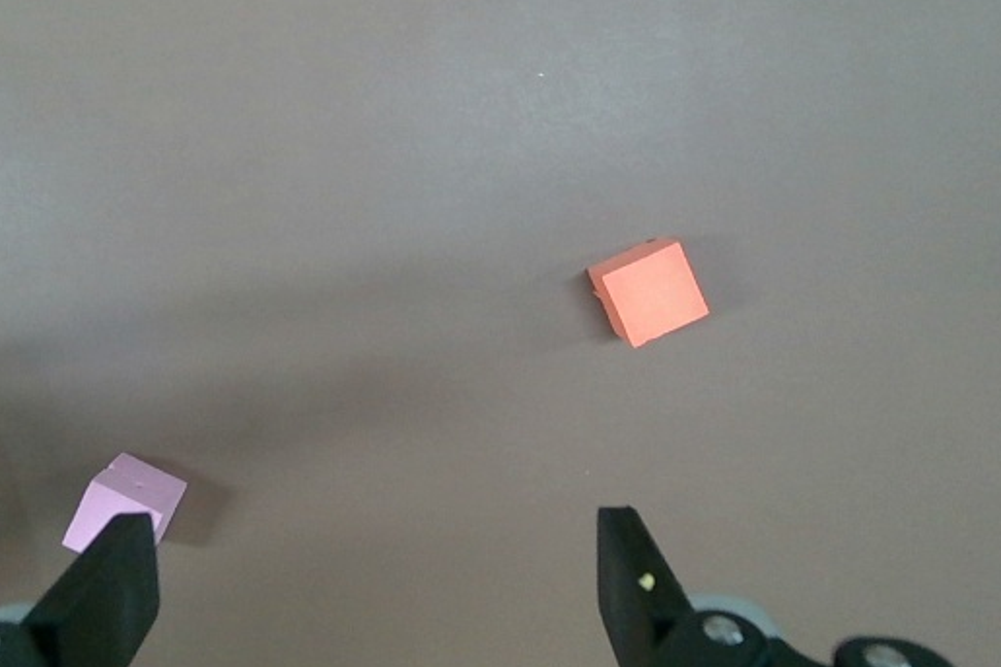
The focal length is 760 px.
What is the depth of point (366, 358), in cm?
62.1
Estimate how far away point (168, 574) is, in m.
0.646
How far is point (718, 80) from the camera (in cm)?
59.0
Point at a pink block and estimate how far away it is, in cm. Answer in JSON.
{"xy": [133, 485], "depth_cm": 59.6}
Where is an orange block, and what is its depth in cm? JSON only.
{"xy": [650, 296], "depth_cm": 54.9}
